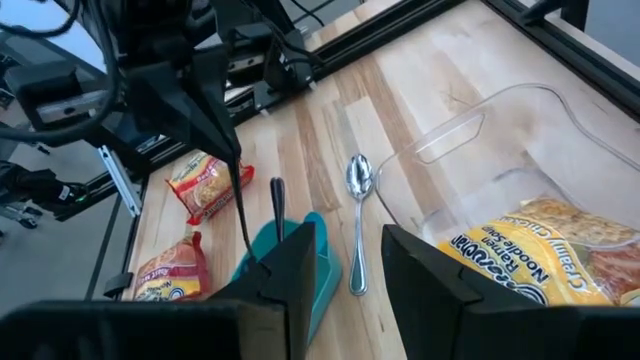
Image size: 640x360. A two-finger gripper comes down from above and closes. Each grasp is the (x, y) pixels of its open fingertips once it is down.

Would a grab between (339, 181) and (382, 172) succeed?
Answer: Yes

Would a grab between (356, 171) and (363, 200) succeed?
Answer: No

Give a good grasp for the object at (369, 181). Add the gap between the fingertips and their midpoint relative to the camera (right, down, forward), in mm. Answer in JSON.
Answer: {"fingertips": [[341, 182], [380, 175]], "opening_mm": 56, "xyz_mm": [54, -2, 434]}

